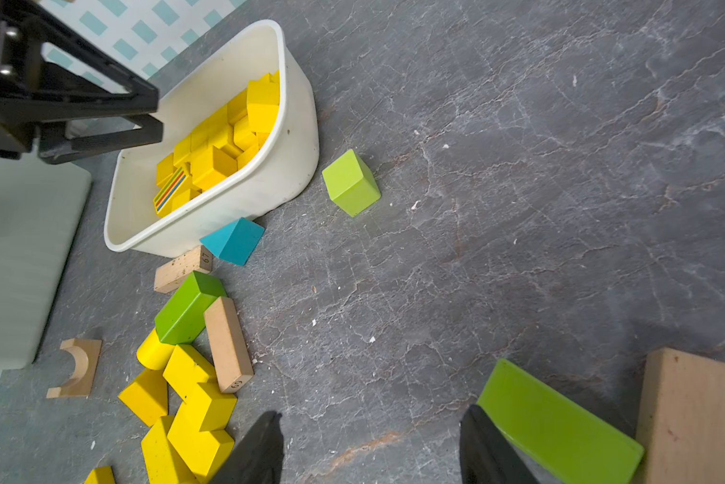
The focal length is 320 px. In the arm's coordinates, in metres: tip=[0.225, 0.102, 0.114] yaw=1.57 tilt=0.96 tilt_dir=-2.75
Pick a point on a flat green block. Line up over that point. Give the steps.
Flat green block: pixel (560, 436)
Where the gripper would land: (459, 418)
Error right in the picture ≈ 0.050 m
Error up in the picture ≈ -0.004 m
Picture right, in the arm's axes = (cos(yaw), sin(yaw)) = (cos(1.57), sin(1.57)) = (0.001, 1.000)
Picture up, in the arm's axes = (-sin(yaw), cos(yaw)) = (-1.000, 0.001)
Move = error right * picture right + error up * picture up = 0.050 * (0.001, 1.000) + (-0.004) * (-1.000, 0.001) = (0.004, 0.050) m
Goal = tip + move = (0.225, 0.102) + (0.004, 0.050) = (0.229, 0.152) m
Distance to move = sqrt(0.004^2 + 0.050^2) = 0.050 m
Lined up already (within 0.02 m)? 0.050 >= 0.02, so no
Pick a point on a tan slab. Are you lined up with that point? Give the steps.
Tan slab: pixel (703, 447)
Where the gripper would land: (459, 418)
Error right in the picture ≈ 0.095 m
Error up in the picture ≈ -0.005 m
Picture right, in the arm's axes = (cos(yaw), sin(yaw)) = (cos(1.57), sin(1.57)) = (0.001, 1.000)
Picture up, in the arm's axes = (-sin(yaw), cos(yaw)) = (-1.000, 0.001)
Move = error right * picture right + error up * picture up = 0.095 * (0.001, 1.000) + (-0.005) * (-1.000, 0.001) = (0.005, 0.095) m
Goal = tip + move = (0.225, 0.102) + (0.005, 0.095) = (0.230, 0.197) m
Distance to move = sqrt(0.005^2 + 0.095^2) = 0.095 m
Lined up (within 0.02 m)? 0.095 >= 0.02, so no
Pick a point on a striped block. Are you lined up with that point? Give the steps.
Striped block: pixel (169, 190)
Where the gripper would land: (459, 418)
Error right in the picture ≈ -0.294 m
Error up in the picture ≈ 0.211 m
Picture right, in the arm's axes = (cos(yaw), sin(yaw)) = (cos(1.57), sin(1.57)) = (0.001, 1.000)
Picture up, in the arm's axes = (-sin(yaw), cos(yaw)) = (-1.000, 0.001)
Move = error right * picture right + error up * picture up = -0.294 * (0.001, 1.000) + 0.211 * (-1.000, 0.001) = (-0.211, -0.294) m
Goal = tip + move = (0.225, 0.102) + (-0.211, -0.294) = (0.014, -0.192) m
Distance to move = sqrt((-0.211)^2 + (-0.294)^2) = 0.362 m
Lined up (within 0.02 m)? 0.362 >= 0.02, so no
